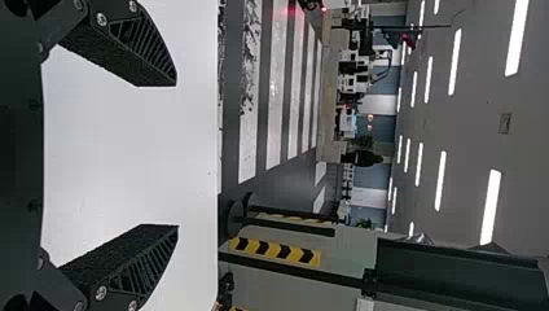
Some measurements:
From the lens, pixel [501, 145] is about 3.43 metres away.
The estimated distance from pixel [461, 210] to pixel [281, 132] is 3.26 metres.
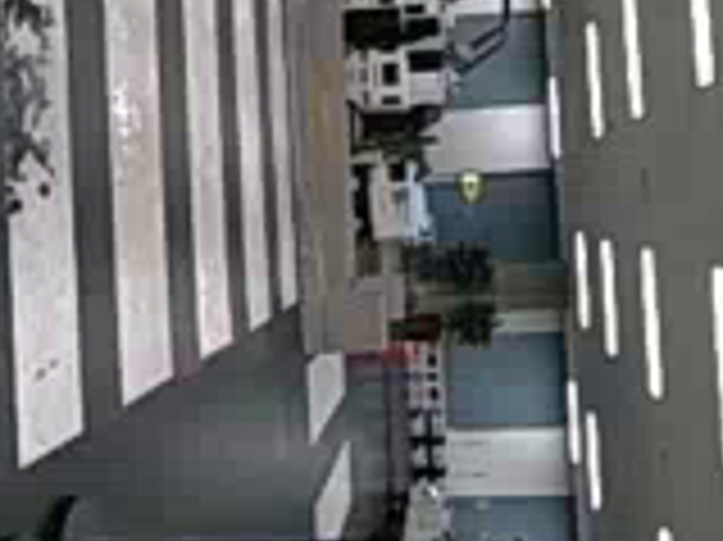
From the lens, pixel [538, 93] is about 13.10 metres away.
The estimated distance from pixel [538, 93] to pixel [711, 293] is 6.98 metres.
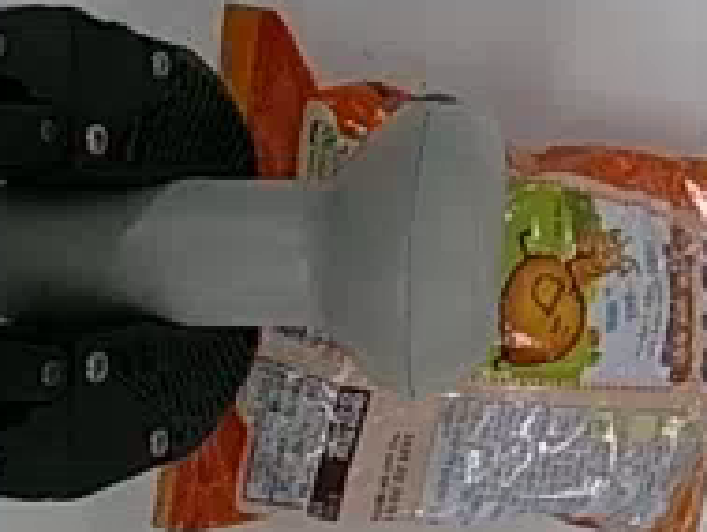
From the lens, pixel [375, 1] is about 0.30 metres away.
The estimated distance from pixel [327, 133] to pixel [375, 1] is 0.08 metres.
